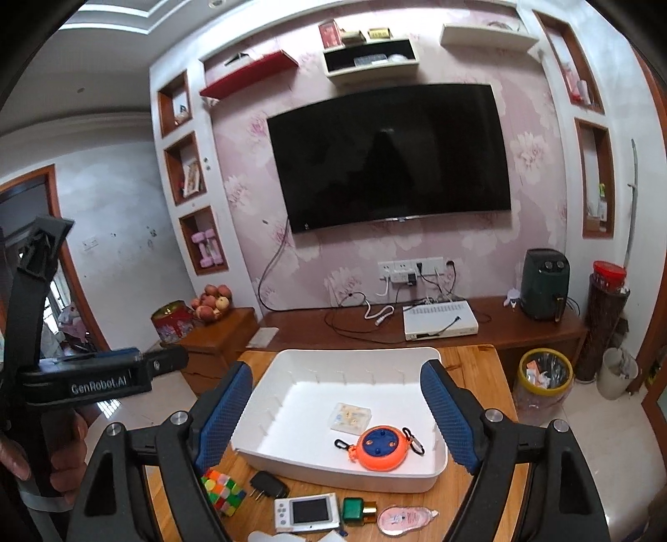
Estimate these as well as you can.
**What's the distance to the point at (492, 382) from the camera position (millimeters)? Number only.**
406

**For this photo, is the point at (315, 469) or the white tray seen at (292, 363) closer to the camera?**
point at (315, 469)

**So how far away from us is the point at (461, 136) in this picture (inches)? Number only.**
33.5

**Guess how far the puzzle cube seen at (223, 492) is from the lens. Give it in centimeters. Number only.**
25.5

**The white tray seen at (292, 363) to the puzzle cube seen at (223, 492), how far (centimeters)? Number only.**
29.6

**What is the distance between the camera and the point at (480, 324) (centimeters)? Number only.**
100.4

